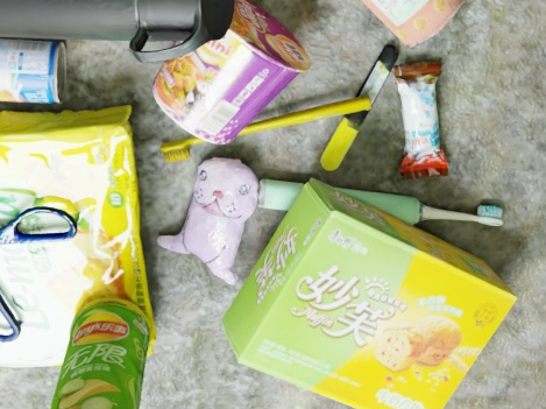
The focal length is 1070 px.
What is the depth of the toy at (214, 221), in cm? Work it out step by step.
Endpoints: (236, 158), (182, 253)
Real size ≈ 9.7 cm
Size in the image = √((236 - 182)² + (253 - 158)²) = 109 px
Depth = focal length · real size / size in the image = 1070 · 9.7 / 109 = 95.2 cm
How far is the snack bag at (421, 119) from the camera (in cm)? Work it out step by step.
Endpoints: (417, 61), (424, 177)
Real size ≈ 10.2 cm
Size in the image = √((424 - 417)² + (177 - 61)²) = 116 px
Depth = focal length · real size / size in the image = 1070 · 10.2 / 116 = 94.1 cm
